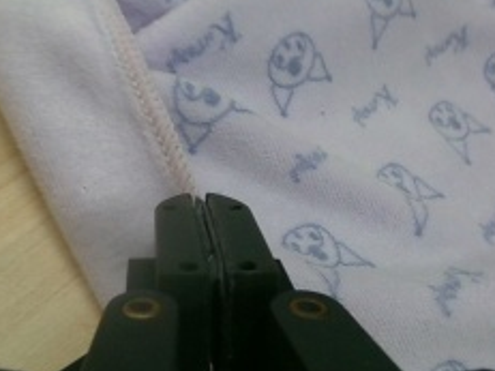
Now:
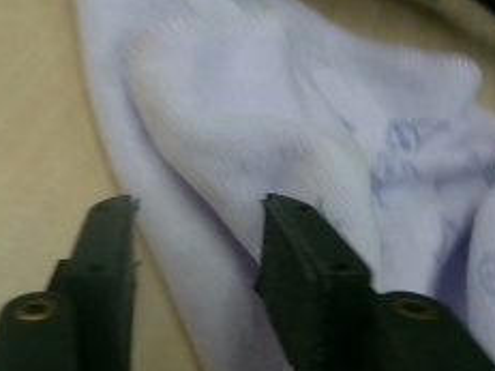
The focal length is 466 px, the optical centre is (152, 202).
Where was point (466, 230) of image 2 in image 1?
out of view
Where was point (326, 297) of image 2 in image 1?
on the gripper
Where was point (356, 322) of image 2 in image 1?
on the gripper
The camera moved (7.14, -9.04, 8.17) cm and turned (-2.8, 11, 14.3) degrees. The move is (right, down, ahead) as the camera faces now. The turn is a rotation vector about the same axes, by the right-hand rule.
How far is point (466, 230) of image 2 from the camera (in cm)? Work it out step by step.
Match in image 1: out of view, so can't triangulate
Estimated depth ≈ 16.4 cm
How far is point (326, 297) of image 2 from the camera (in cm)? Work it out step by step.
Match in image 1: it moves with the camera, so can't triangulate
Estimated depth ≈ 7.2 cm
